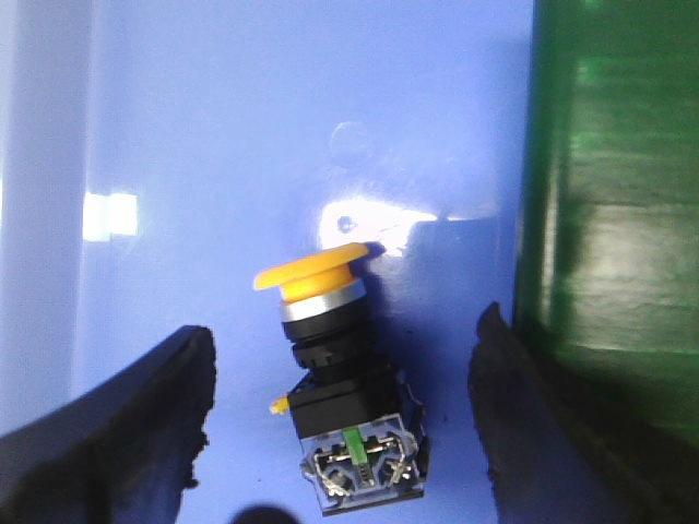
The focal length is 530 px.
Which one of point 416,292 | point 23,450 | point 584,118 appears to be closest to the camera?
point 23,450

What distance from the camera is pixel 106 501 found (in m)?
0.075

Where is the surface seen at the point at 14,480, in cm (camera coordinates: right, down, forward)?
(-3.8, 2.8, 6.1)

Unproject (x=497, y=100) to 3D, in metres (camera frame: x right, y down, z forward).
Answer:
(0.048, -0.044, 0.174)

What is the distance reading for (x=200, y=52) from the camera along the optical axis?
7.82 inches

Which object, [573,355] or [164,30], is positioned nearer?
[573,355]

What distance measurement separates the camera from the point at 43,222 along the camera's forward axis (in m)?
0.203

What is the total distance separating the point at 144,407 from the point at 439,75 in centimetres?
13.8

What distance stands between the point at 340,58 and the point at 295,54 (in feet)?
0.055

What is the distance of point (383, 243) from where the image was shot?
183 mm

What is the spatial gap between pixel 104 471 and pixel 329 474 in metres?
0.086

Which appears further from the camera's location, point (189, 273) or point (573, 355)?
point (189, 273)

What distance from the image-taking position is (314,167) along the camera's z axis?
18.9 centimetres

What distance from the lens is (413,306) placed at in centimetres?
18.0

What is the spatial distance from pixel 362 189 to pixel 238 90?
0.194ft

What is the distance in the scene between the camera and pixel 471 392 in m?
0.125

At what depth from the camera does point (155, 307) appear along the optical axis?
0.665ft

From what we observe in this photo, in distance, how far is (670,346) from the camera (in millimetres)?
106

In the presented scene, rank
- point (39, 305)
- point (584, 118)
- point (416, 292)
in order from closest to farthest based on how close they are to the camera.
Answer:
1. point (584, 118)
2. point (416, 292)
3. point (39, 305)

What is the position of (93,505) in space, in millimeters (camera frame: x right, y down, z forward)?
(-34, 36, 72)

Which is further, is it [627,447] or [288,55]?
[288,55]

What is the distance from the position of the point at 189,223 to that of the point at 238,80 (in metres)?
0.056

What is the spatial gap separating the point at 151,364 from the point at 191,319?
0.105 metres
